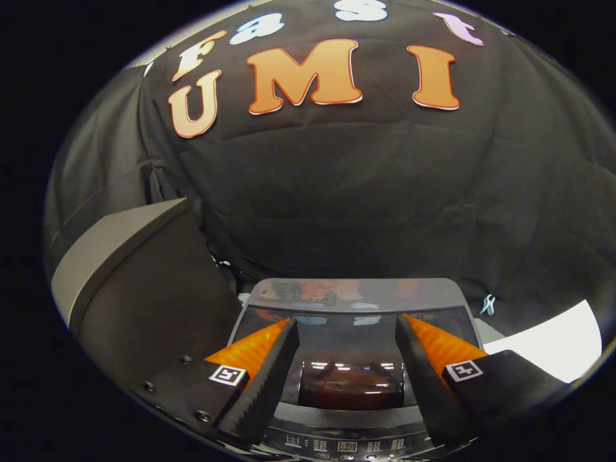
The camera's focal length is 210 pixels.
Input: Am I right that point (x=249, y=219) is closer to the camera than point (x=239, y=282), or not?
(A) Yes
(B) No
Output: (A)
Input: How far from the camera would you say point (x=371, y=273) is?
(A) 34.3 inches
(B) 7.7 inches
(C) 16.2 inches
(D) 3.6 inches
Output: (A)
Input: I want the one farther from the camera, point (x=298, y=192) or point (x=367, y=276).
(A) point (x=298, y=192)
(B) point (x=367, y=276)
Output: (B)
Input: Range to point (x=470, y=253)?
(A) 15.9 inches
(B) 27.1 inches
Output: (B)
